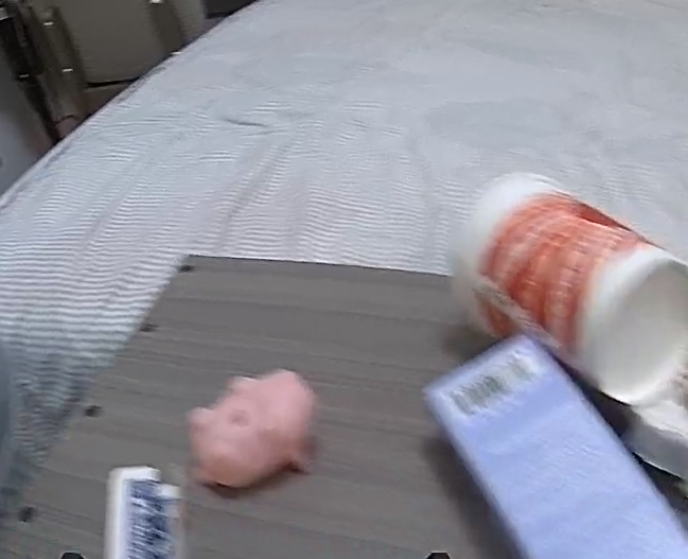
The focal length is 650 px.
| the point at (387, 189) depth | 593 mm |
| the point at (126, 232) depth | 581 mm |
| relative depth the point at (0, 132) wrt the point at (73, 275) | 1072 mm |
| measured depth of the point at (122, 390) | 284 mm |
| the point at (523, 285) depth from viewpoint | 225 mm |
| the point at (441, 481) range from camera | 230 mm |
